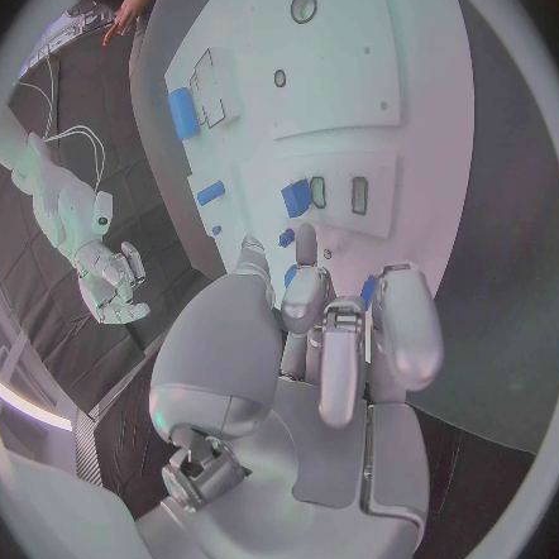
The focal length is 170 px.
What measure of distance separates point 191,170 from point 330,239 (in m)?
0.275

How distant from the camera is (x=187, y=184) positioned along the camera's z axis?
1.070ft

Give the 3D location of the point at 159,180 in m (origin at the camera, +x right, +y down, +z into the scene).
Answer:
(-0.390, -0.263, 0.458)

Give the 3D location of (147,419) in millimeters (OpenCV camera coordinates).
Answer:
(-700, 594, 649)

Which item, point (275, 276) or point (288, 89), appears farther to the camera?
point (275, 276)

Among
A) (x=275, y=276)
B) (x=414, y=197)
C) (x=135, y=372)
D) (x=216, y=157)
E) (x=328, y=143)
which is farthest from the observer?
(x=135, y=372)

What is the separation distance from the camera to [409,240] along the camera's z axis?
0.108 metres

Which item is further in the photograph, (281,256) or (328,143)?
(281,256)

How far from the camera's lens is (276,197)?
0.176 m

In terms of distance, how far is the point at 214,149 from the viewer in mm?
205

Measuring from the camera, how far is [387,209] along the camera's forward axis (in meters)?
0.104

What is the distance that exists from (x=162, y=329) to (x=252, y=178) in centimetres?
125.5

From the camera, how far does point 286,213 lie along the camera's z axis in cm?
17.6

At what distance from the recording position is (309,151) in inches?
5.00

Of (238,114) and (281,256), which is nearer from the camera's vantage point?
(238,114)

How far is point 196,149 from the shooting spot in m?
0.233

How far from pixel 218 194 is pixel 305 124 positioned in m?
0.139

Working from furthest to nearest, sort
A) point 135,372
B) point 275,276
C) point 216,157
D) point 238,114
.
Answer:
point 135,372
point 275,276
point 216,157
point 238,114

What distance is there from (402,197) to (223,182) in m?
0.202

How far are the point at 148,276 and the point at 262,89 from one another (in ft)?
3.804

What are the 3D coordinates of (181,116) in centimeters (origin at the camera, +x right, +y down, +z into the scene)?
(-13.1, -17.7, 17.5)

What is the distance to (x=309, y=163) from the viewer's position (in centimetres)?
12.9

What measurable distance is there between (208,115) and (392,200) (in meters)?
0.197
